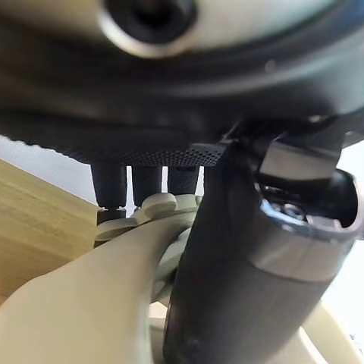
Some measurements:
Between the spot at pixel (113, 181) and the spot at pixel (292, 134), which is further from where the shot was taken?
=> The spot at pixel (113, 181)
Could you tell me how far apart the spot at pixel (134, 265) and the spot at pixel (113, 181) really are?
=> 0.055 m
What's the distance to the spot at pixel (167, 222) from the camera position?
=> 0.096 m
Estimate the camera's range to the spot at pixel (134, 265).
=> 0.079 m
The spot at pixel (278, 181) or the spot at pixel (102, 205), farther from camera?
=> The spot at pixel (102, 205)
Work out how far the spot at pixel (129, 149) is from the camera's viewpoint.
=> 0.071 m
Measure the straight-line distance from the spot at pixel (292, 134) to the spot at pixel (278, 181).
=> 0.013 m
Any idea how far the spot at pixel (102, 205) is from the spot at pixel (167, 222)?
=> 0.053 m
